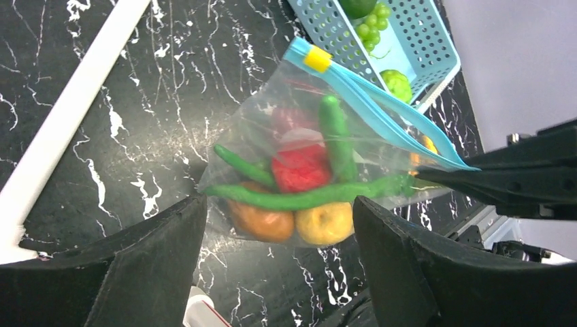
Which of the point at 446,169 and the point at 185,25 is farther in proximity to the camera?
the point at 185,25

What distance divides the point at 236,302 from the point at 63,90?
0.983 feet

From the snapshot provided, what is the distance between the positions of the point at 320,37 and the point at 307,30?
0.085ft

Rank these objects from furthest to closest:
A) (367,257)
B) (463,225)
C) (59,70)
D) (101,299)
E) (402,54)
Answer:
(463,225)
(402,54)
(59,70)
(367,257)
(101,299)

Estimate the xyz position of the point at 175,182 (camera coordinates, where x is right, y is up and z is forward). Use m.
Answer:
(-0.125, -0.019, 0.343)

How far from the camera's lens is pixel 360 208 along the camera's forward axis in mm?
140

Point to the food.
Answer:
(299,170)

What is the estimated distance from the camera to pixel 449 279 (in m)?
0.066

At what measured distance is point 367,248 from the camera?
0.416ft

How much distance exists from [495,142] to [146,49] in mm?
784

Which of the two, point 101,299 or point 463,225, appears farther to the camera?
point 463,225

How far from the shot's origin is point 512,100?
66.6 centimetres

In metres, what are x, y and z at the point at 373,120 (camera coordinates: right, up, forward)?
(0.063, 0.032, 0.205)

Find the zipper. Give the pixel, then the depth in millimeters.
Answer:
[381,112], 198 millimeters

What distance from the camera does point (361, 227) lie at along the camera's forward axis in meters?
0.137

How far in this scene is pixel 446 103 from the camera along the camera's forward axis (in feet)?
2.081

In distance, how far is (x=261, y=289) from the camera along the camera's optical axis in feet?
1.263

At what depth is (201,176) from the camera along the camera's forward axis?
0.352 m

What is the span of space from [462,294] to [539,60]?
0.777 m
